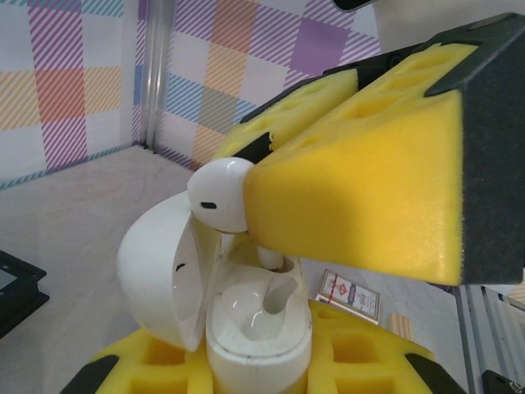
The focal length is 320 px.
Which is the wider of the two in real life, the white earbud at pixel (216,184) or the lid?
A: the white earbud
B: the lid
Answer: B
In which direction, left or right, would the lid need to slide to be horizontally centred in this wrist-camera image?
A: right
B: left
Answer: A
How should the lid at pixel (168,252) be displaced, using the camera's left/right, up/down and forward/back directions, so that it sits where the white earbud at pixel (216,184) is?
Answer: 8 mm to the right, then 12 mm up, then 4 mm forward
